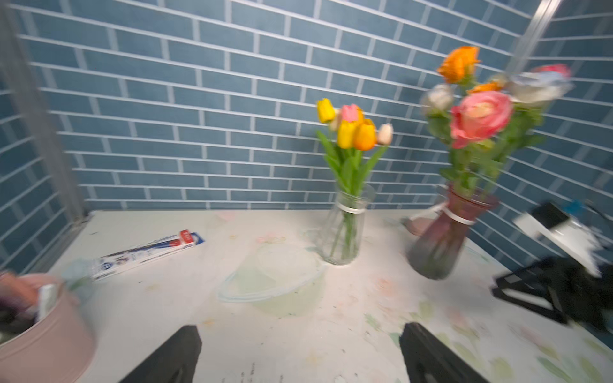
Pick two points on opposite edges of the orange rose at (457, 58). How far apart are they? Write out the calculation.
True size ≈ 5.7 cm
Edges: (453, 50), (466, 74)
Size in pixels = √((466 − 453)² + (74 − 50)²) = 27 px
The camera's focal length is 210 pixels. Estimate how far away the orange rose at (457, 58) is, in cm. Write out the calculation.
Distance from the camera = focal length × true size / size in pixels = 210 × 5.7 / 27 = 44.3 cm
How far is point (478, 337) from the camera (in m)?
0.43
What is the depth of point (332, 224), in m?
0.49
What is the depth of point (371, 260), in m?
0.56
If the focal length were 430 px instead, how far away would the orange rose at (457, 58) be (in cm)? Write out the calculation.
Distance from the camera = focal length × true size / size in pixels = 430 × 5.7 / 27 = 90.8 cm
